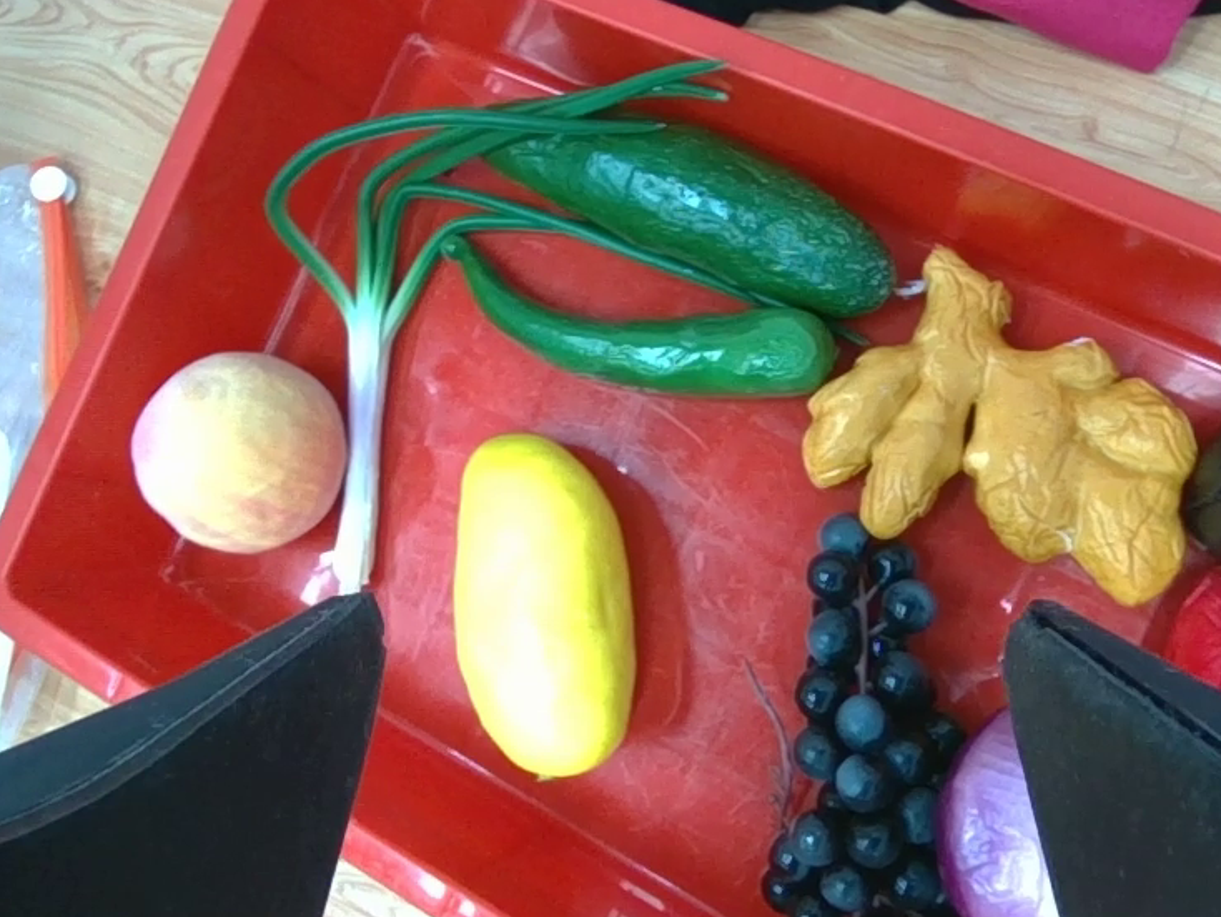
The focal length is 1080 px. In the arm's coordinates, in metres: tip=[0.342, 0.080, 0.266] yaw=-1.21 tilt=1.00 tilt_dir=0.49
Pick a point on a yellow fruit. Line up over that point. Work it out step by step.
Yellow fruit: at (544, 626)
Going straight down, the gripper lands at: (829, 614)
Error right in the image ≈ -0.092 m
Error up in the image ≈ -0.004 m
Image right, in the arm's axes = (cos(yaw), sin(yaw)) = (cos(-1.21), sin(-1.21)) = (0.353, -0.936)
Image up, in the arm's axes = (-sin(yaw), cos(yaw)) = (0.936, 0.353)
Move = error right · image right + error up · image up = -0.092 · (0.353, -0.936) + (-0.004) · (0.936, 0.353) = (-0.036, 0.085) m
New position = tip + move = (0.342, 0.080) + (-0.036, 0.085) = (0.306, 0.165) m
Distance to move = √((-0.036)² + 0.085²) = 0.092 m
Already lined up (within 0.02 m)? 0.092 ≥ 0.02, so no
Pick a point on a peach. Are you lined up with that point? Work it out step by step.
Peach: at (242, 443)
Going straight down, the gripper lands at: (829, 614)
Error right in the image ≈ -0.202 m
Error up in the image ≈ 0.061 m
Image right, in the arm's axes = (cos(yaw), sin(yaw)) = (cos(-1.21), sin(-1.21)) = (0.353, -0.936)
Image up, in the arm's axes = (-sin(yaw), cos(yaw)) = (0.936, 0.353)
Move = error right · image right + error up · image up = -0.202 · (0.353, -0.936) + 0.061 · (0.936, 0.353) = (-0.014, 0.211) m
New position = tip + move = (0.342, 0.080) + (-0.014, 0.211) = (0.328, 0.291) m
Distance to move = √((-0.014)² + 0.211²) = 0.211 m
Lined up (within 0.02 m)? 0.211 ≥ 0.02, so no
